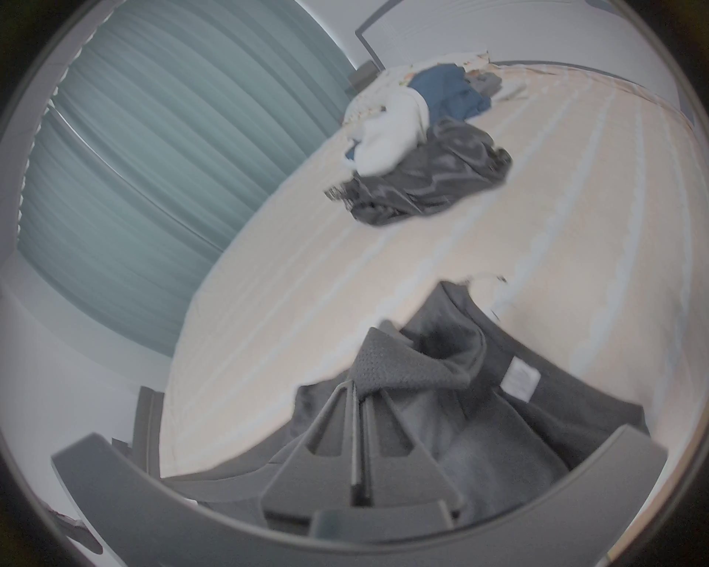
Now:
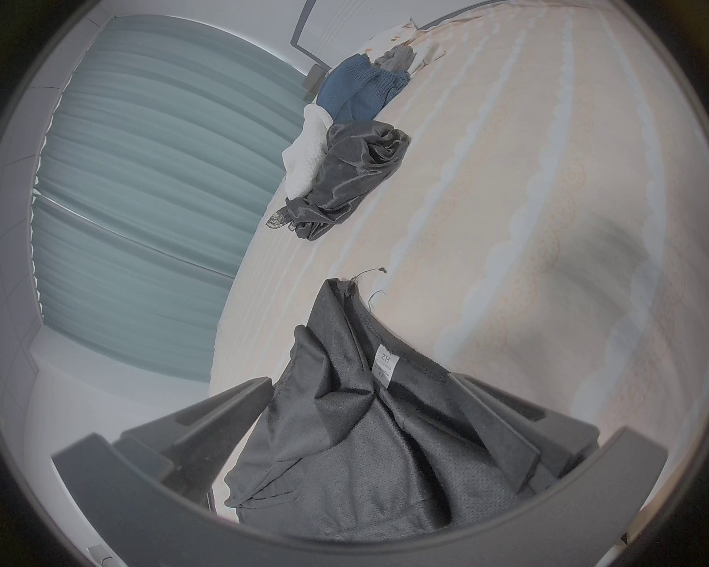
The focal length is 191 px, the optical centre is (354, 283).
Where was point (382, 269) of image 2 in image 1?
[502, 279]
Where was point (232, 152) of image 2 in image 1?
[258, 120]
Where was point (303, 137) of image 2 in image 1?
[396, 117]
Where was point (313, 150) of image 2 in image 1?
[408, 133]
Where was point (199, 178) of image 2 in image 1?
[216, 136]
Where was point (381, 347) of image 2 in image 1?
[516, 359]
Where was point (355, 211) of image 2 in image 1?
[449, 210]
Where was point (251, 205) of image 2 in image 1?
[261, 180]
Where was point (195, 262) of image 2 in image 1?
[185, 224]
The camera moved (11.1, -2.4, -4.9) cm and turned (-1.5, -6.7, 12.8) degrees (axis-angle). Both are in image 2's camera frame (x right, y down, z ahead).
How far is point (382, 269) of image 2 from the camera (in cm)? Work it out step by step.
In image 1: (502, 279)
Lens distortion: too large to triangulate
Depth ≈ 16.7 cm
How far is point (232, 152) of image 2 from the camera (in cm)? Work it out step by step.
In image 1: (258, 120)
Lens distortion: too large to triangulate
Depth ≈ 107.2 cm
